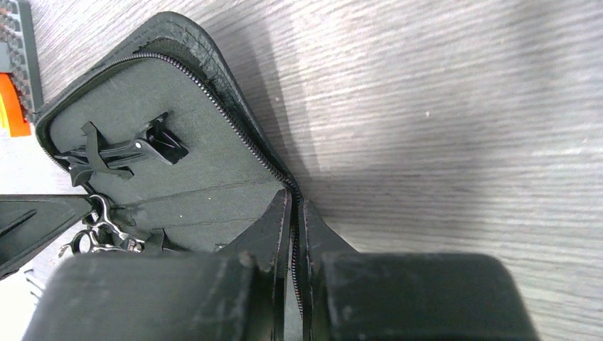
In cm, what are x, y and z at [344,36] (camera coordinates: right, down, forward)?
(1.6, -5.4, 12.2)

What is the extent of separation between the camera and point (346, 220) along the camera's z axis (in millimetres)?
141

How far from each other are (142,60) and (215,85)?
0.141 ft

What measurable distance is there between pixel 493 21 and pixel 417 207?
0.067 metres

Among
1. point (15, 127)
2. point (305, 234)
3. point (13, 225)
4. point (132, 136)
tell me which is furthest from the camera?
point (15, 127)

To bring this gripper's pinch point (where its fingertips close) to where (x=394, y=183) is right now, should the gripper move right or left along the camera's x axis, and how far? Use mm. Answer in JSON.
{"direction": "right", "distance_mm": 40}

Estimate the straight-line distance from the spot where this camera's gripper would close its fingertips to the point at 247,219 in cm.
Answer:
3.7

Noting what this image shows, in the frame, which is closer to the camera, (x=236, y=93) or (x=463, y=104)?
(x=463, y=104)

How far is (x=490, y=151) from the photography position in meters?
0.102

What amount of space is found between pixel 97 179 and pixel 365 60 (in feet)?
0.743

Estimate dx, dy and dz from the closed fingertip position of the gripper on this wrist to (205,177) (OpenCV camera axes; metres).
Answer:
(-0.054, -0.013, 0.030)

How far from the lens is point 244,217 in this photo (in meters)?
0.173

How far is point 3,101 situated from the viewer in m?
0.330

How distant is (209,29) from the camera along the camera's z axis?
165 millimetres

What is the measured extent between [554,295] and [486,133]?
5.8 centimetres

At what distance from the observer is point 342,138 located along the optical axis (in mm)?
133

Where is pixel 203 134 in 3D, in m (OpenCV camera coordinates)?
(-0.053, -0.020, 0.163)

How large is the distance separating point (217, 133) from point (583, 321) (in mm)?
161

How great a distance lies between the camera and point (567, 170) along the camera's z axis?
0.300ft

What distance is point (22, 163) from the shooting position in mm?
444

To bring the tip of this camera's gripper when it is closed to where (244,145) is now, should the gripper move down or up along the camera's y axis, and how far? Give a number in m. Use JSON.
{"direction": "up", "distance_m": 0.030}

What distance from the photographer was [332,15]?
0.123 m

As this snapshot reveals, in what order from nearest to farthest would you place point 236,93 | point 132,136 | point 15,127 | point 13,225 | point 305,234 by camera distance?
point 305,234
point 236,93
point 132,136
point 13,225
point 15,127

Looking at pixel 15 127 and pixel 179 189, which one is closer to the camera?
pixel 179 189

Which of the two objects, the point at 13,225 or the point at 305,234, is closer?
the point at 305,234

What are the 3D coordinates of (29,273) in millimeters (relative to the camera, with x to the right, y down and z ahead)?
(-505, 189, 562)

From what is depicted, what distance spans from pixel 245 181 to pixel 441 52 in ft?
0.356
